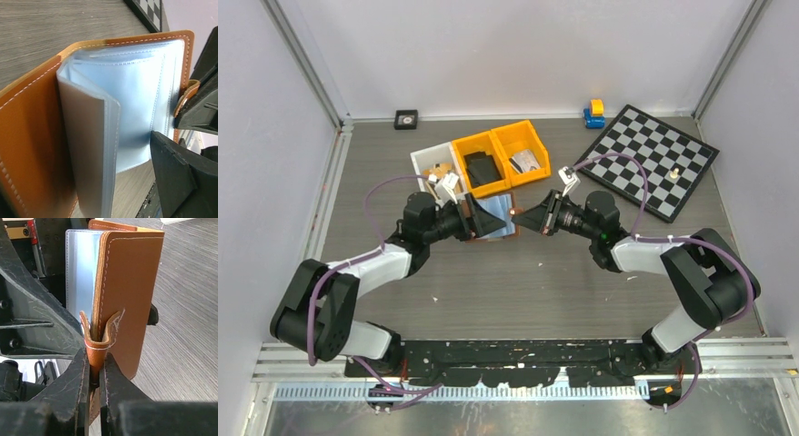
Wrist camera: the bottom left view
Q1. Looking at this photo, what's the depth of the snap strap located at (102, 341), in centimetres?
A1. About 12.5 centimeters

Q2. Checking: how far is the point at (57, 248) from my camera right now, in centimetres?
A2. About 23.4 centimeters

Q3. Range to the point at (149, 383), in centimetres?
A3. About 33.8 centimeters

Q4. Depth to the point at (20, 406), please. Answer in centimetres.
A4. About 3.4 centimeters

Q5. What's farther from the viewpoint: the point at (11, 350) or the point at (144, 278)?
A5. The point at (11, 350)

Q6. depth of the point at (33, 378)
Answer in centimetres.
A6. About 67.8 centimeters

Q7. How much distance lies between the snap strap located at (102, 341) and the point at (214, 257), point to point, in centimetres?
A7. About 23.8 centimeters

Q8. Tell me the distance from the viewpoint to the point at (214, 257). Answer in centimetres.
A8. About 31.2 centimeters

